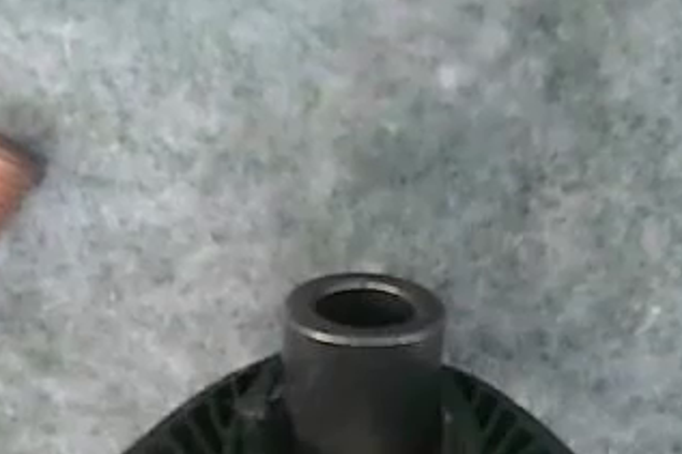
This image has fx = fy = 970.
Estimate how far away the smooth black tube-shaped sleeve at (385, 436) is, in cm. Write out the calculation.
Real size ≈ 1.6 cm
Endpoints: (294, 432), (436, 439)
Size in pixels = √((436 − 294)² + (439 − 432)²) = 142 px
Distance = focal length × real size / size in pixels = 970 × 1.6 / 142 = 10.9 cm
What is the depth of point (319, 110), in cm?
12.3
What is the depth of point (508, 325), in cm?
12.9
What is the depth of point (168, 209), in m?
0.13
